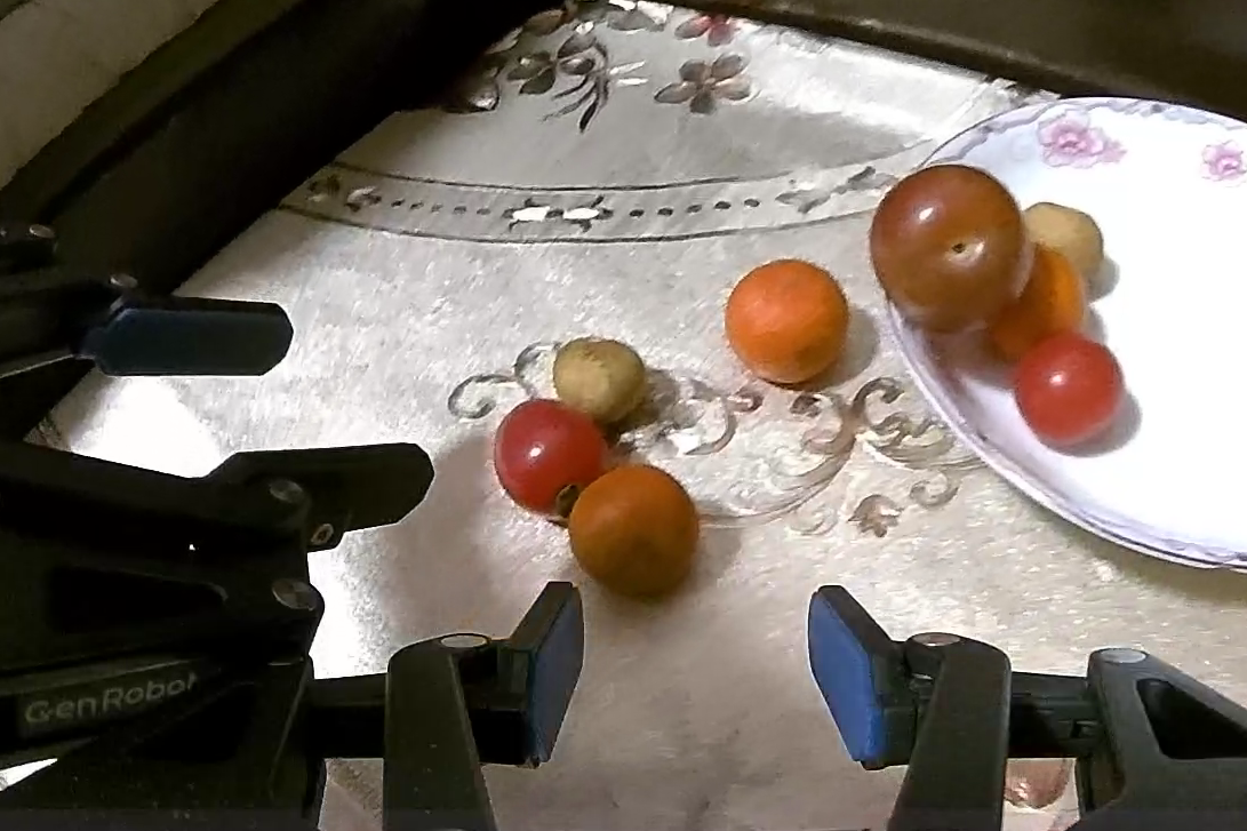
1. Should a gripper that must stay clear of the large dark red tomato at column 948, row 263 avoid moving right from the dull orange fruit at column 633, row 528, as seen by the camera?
yes
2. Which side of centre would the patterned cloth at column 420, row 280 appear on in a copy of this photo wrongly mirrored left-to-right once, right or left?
right
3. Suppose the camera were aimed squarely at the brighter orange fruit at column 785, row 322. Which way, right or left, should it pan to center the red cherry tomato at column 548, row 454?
left
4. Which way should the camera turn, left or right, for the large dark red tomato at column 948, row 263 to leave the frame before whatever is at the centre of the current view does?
left
